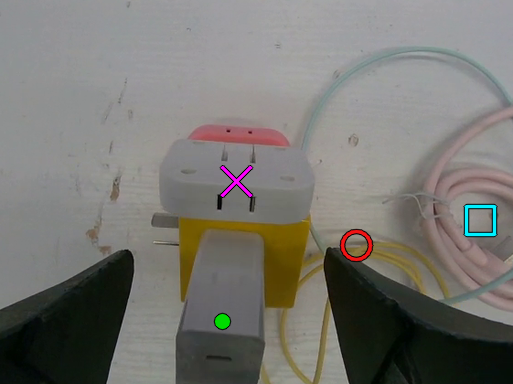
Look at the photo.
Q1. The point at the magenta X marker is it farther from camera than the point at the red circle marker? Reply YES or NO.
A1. NO

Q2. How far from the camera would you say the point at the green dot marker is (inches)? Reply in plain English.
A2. Approximately 5 inches.

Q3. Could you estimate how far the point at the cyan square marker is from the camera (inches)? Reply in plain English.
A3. Depth: 10 inches.

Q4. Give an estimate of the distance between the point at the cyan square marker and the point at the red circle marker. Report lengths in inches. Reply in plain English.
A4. My estimate is 3 inches.

